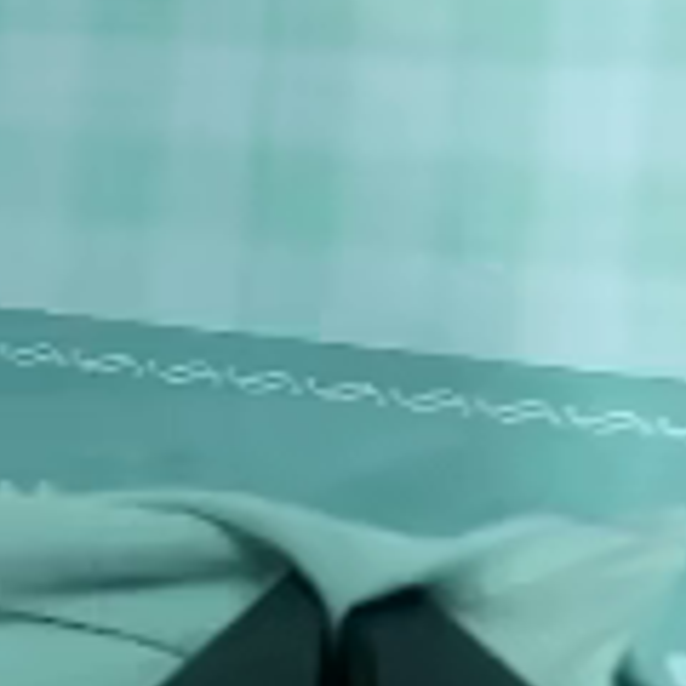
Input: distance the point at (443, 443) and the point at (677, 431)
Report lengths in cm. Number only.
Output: 9.3
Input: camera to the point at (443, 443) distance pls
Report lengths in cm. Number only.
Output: 53.8
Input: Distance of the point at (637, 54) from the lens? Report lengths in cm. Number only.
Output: 52.2
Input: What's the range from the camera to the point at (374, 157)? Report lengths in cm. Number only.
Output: 54.4
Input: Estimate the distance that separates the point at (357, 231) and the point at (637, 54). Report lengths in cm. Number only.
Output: 13.3
